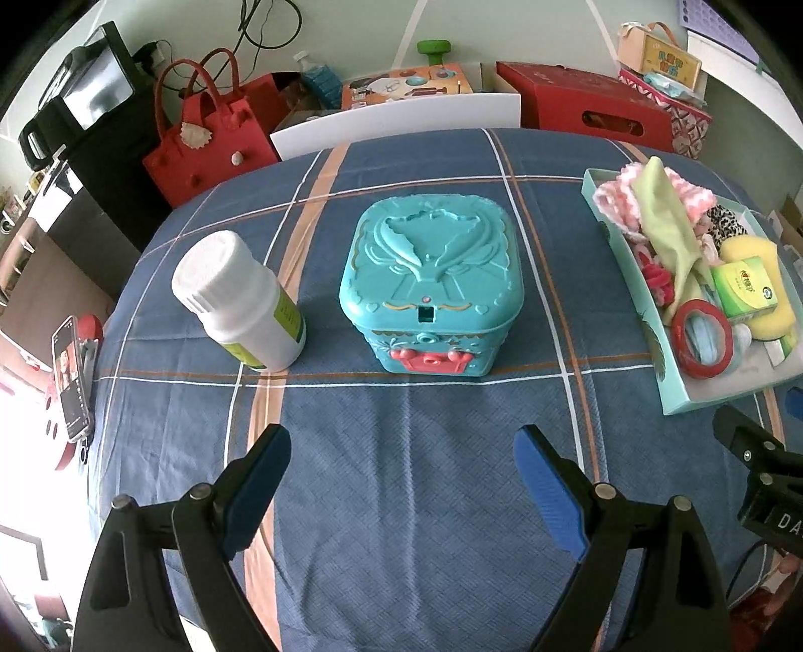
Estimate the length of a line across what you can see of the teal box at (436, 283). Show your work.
Actual size ≈ 8.0 cm
Edge pixels: (342, 278), (524, 288)
Size in pixels = sqrt((524 - 342)^2 + (288 - 278)^2) = 182 px
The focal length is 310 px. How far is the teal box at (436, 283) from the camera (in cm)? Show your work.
Depth = focal length * actual size / size in pixels = 310 * 8.0 / 182 = 13.6 cm
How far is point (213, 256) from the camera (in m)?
0.144
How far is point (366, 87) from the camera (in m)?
0.433
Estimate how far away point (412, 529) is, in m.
0.151
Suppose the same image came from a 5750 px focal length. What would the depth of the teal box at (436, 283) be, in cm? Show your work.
Depth = focal length * actual size / size in pixels = 5750 * 8.0 / 182 = 252.7 cm
